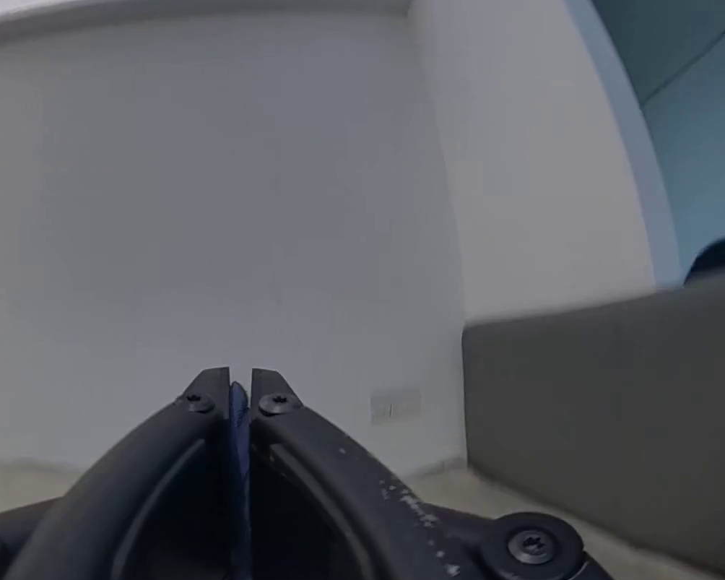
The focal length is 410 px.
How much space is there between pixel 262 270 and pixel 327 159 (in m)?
0.48

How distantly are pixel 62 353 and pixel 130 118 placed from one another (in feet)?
3.10

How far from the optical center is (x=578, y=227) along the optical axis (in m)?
0.92

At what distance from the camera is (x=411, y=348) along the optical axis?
1454mm

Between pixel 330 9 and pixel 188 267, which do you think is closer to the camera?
pixel 188 267

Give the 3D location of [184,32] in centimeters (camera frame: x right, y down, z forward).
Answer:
(-72.0, -108.8, 137.3)

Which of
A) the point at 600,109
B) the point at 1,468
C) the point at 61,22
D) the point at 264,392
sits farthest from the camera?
the point at 61,22

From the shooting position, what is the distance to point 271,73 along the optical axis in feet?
4.74

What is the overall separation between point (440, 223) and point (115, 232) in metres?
1.20

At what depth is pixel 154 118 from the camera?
1316mm

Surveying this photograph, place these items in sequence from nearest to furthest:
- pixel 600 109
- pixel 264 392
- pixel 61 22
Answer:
1. pixel 264 392
2. pixel 600 109
3. pixel 61 22

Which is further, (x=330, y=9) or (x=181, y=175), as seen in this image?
(x=330, y=9)

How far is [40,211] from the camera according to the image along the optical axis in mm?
1178

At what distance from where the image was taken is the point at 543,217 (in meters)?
1.05

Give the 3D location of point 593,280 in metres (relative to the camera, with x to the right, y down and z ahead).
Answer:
(0.542, 0.005, 0.888)

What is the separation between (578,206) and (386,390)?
2.771 ft

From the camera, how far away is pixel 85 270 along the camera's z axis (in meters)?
1.21

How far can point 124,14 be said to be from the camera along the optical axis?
127.7cm

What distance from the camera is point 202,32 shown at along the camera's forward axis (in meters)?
1.39

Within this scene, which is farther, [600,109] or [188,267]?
[188,267]

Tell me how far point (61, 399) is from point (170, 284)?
1.949 feet

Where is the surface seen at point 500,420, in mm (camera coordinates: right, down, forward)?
(426, 397, 1193)

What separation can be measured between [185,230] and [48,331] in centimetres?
63.4
